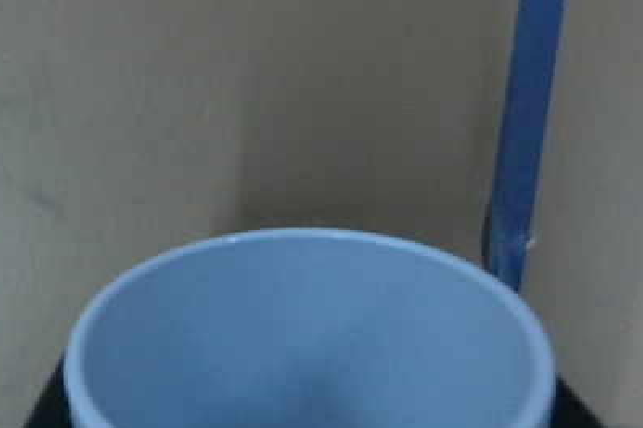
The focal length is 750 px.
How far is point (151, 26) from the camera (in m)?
0.168
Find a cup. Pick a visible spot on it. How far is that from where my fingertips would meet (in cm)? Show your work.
Where the fingertips would meet: pixel (293, 372), depth ≈ 16.0 cm
Cup: pixel (311, 383), depth ≈ 15.8 cm
Forward = object depth - fingertip depth = 15.8 - 16.0 = -0.2 cm
Right of the fingertips ≈ 0.4 cm
Down from the fingertips ≈ 0.2 cm
Distance = √(forward² + right² + down²) = √((-0.2)² + 0.4² + 0.2²) = 0.5 cm
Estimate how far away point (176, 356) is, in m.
0.155
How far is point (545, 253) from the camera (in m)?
0.171
